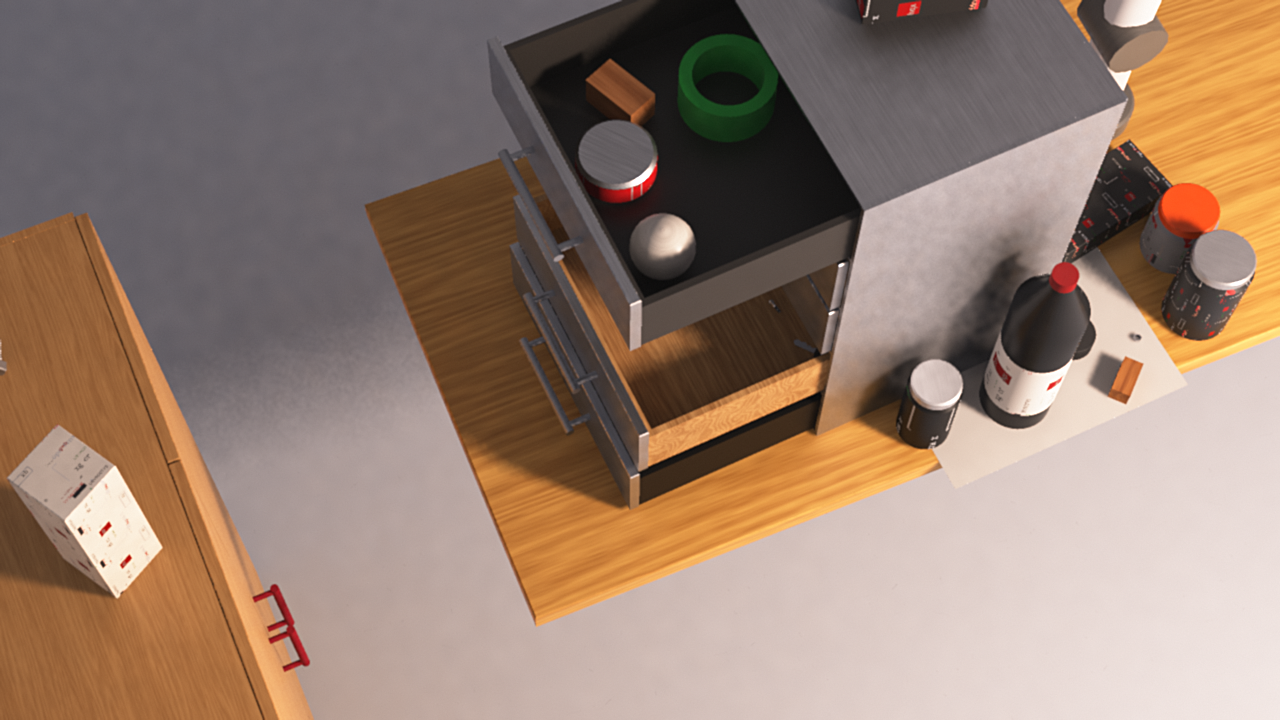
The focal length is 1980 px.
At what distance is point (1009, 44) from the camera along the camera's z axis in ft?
6.62

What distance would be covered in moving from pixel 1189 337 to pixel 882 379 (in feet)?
1.36

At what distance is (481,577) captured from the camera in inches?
125.73

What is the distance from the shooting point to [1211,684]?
312.4 cm

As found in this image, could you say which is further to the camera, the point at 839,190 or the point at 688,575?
the point at 688,575

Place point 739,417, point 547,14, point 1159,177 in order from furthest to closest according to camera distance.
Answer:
point 547,14 > point 1159,177 > point 739,417

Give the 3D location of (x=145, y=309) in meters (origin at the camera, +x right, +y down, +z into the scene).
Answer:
(-0.849, -0.087, 3.405)

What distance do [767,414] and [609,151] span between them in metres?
0.50

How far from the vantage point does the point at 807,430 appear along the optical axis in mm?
2406

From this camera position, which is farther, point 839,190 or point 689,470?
point 689,470

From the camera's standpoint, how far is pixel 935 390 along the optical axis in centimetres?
229.7

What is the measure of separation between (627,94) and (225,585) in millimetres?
648

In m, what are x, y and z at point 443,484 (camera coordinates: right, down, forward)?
(-0.324, 0.205, 3.265)

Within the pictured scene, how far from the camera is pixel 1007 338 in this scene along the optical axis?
226.5 cm

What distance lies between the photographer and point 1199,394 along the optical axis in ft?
10.99

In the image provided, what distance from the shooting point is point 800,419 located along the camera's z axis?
2.36 meters

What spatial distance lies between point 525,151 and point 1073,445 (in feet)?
5.17
